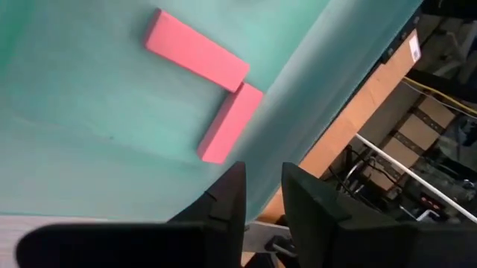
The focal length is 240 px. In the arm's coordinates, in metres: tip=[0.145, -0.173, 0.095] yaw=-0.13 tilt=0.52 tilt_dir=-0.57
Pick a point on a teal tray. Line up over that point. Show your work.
Teal tray: at (90, 112)
Going straight down, the gripper lands at: (188, 92)
Offset right in the picture ~ -0.068 m
Offset up in the picture ~ 0.001 m
Picture right, in the arm's axes = (cos(yaw), sin(yaw)) = (cos(-0.13), sin(-0.13)) = (0.992, -0.130)
Picture up, in the arm's axes = (-sin(yaw), cos(yaw)) = (0.130, 0.992)
Move = offset right * picture right + offset up * picture up = -0.068 * (0.992, -0.130) + 0.001 * (0.130, 0.992) = (-0.067, 0.010) m
Goal = tip + move = (0.145, -0.173) + (-0.067, 0.010) = (0.078, -0.163) m
Length of the move = sqrt((-0.067)**2 + 0.010**2) = 0.068 m
Lined up before the move (within 0.02 m)? 0.068 >= 0.02, so no
